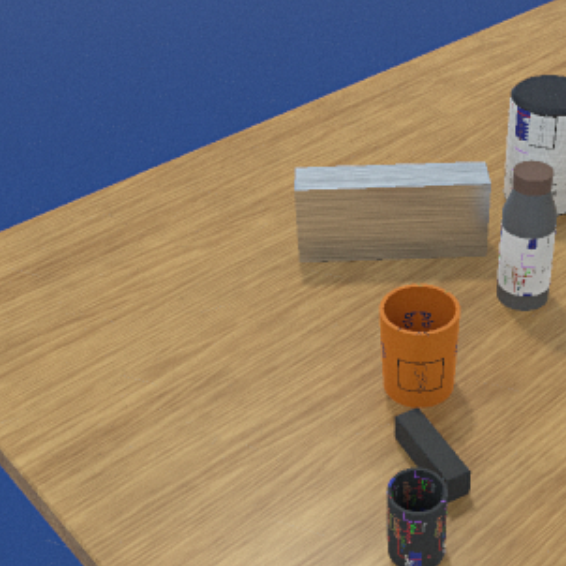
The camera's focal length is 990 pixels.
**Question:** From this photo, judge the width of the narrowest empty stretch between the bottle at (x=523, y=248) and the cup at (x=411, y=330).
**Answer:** 8.7 centimetres

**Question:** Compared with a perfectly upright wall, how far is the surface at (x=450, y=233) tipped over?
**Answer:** 0 degrees

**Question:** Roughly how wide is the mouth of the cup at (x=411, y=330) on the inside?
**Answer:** 5.0 centimetres

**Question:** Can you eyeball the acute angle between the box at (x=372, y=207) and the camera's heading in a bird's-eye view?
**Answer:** 85 degrees

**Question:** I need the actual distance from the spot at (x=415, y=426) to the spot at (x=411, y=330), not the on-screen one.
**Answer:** 8.9 centimetres

